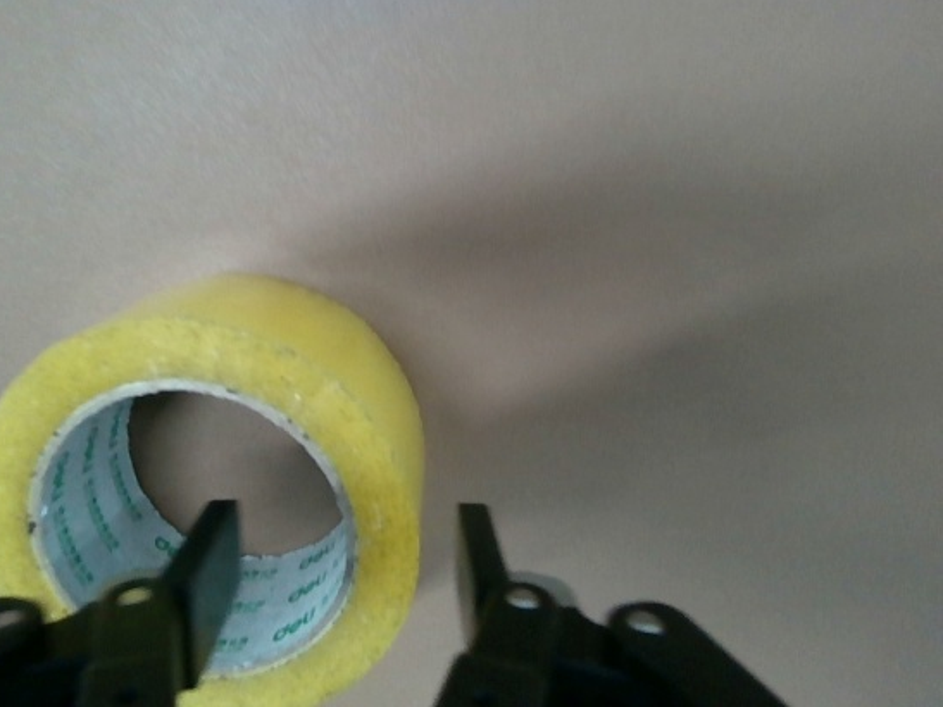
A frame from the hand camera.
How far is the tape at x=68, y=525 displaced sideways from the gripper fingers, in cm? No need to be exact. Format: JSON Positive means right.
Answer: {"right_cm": -7}
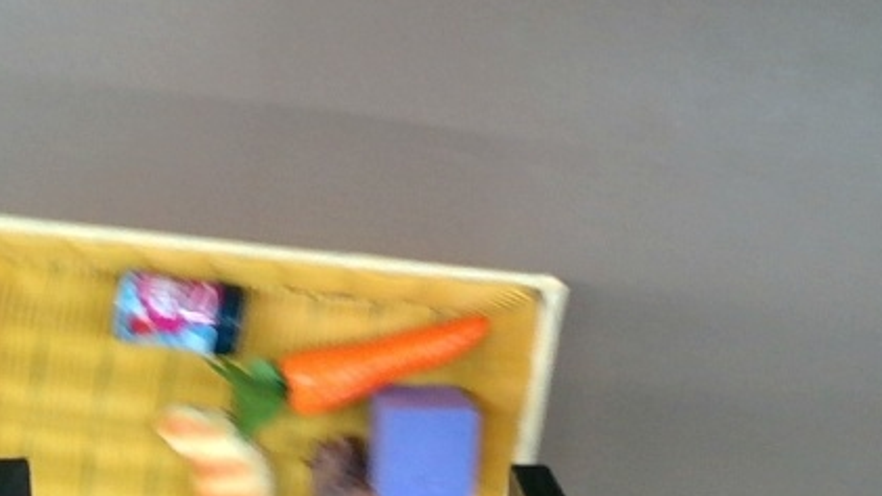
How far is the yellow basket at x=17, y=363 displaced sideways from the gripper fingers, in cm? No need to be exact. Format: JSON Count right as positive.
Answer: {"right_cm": -20}
